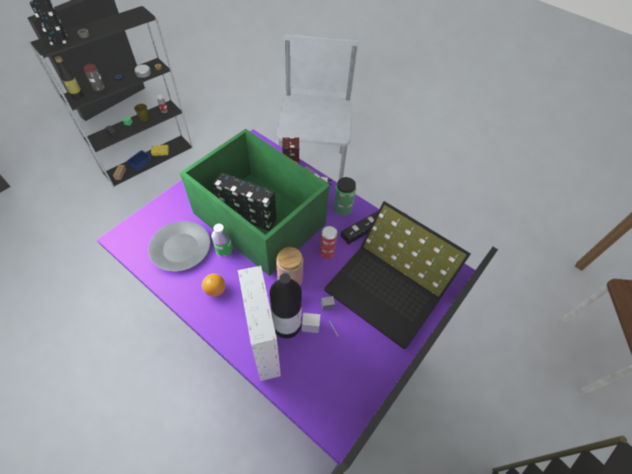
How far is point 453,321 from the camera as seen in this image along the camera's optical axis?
2278mm

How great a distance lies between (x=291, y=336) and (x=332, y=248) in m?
0.33

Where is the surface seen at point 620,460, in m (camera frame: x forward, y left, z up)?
(1.104, -0.818, -0.602)

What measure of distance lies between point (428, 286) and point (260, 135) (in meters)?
0.97

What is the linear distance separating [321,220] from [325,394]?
0.59 meters

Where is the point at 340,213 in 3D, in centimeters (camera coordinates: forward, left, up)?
(154.9, -9.4, 8.8)

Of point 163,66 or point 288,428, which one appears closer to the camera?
point 288,428

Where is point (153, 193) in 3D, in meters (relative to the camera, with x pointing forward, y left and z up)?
(2.707, 1.070, 0.289)

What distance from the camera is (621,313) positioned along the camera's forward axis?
1840 mm

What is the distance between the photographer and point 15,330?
7.055 ft

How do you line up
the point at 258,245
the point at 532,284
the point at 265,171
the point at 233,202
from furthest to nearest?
the point at 532,284, the point at 265,171, the point at 233,202, the point at 258,245

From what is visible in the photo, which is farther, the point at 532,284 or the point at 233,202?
the point at 532,284

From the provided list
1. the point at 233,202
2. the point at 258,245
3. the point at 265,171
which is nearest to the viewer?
the point at 258,245

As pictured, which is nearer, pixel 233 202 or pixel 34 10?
pixel 233 202

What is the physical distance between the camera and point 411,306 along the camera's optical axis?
1349 mm

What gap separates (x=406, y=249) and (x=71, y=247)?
6.758 feet

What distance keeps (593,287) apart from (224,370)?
2.17 meters

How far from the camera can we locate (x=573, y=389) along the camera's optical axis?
2094mm

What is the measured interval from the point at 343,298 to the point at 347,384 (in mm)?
274

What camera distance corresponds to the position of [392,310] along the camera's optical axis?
1.34m

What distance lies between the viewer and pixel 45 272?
2.35 metres

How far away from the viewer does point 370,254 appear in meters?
1.46

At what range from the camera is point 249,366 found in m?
1.23
